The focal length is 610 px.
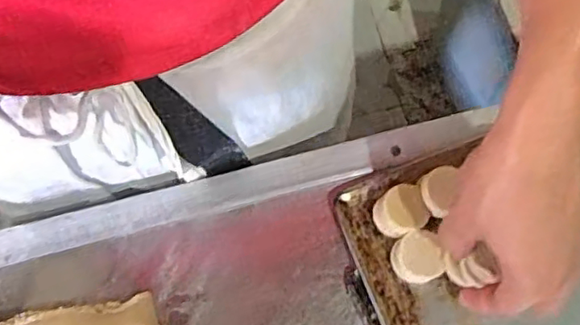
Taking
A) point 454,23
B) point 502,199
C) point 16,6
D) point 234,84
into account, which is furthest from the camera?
point 454,23

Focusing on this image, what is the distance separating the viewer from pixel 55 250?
0.474 metres

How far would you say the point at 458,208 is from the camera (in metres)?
0.348

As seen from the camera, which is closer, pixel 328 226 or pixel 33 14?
pixel 33 14

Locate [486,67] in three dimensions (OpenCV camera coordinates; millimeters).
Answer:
(385, -187, 1194)

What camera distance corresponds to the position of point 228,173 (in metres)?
0.492

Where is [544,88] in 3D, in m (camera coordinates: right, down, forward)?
(0.124, -0.036, 0.298)

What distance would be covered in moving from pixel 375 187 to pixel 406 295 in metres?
0.082

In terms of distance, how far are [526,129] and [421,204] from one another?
0.428 feet

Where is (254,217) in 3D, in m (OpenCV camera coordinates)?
(-0.027, 0.043, 0.476)

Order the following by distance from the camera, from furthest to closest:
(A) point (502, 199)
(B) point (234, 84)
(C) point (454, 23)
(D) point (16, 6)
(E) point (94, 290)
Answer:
(C) point (454, 23)
(E) point (94, 290)
(B) point (234, 84)
(A) point (502, 199)
(D) point (16, 6)

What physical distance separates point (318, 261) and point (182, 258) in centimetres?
10.2

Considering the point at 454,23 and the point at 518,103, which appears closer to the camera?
the point at 518,103

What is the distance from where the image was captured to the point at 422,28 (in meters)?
1.470

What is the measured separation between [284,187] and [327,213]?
0.041m

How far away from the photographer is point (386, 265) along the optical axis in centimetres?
43.7

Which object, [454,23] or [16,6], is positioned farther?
[454,23]

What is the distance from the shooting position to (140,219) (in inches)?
18.56

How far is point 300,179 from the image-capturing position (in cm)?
48.5

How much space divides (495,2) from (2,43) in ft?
2.898

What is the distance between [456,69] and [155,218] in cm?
97.7

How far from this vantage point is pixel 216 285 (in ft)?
1.482

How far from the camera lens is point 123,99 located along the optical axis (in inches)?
14.81
